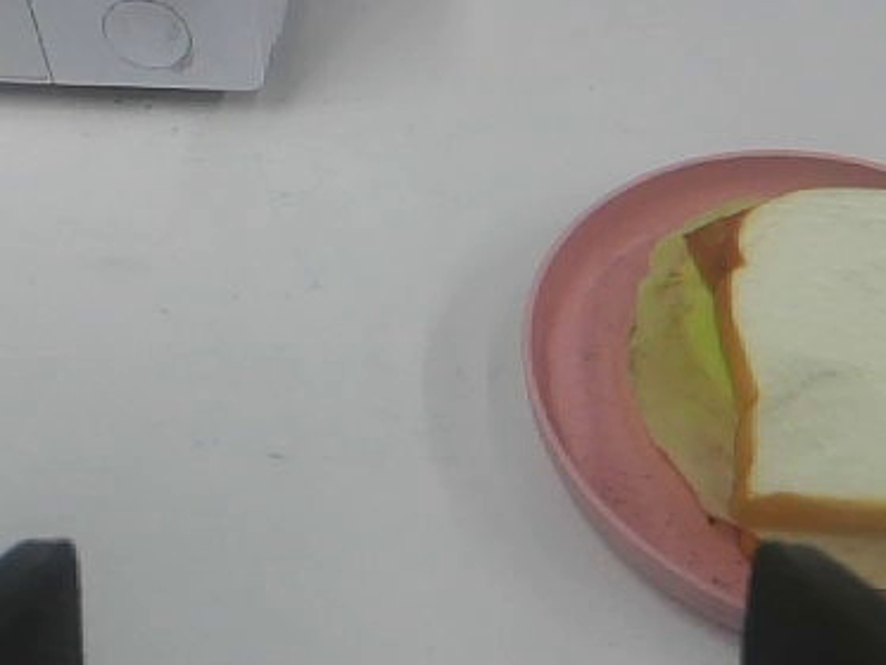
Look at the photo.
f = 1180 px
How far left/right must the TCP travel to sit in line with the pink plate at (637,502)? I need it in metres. right 0.079 metres
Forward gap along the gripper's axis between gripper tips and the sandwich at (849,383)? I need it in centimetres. 24.1 centimetres
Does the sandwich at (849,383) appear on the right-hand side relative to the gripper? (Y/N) Y
